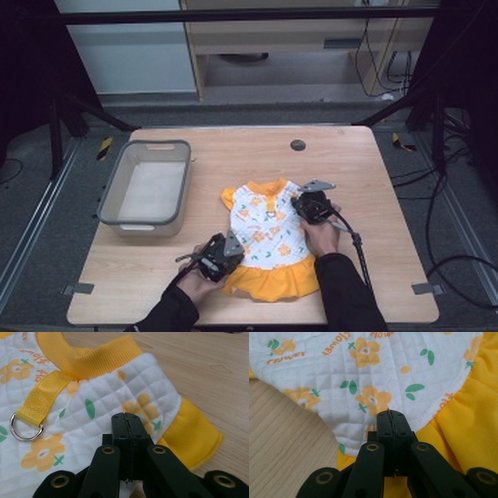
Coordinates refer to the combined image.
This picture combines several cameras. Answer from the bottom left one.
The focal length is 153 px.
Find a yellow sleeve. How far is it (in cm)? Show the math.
Pixel: (190, 434)
Edges: (173, 422), (212, 454)
Size in pixels = sqrt((212 - 173)**2 + (454 - 422)**2) = 50 px
True size ~ 3.5 cm
Depth = focal length * true size / size in pixels = 153 * 3.5 / 50 = 10.7 cm
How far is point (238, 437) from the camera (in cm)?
11.3
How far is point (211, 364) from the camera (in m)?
0.16
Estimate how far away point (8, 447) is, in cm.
10.9
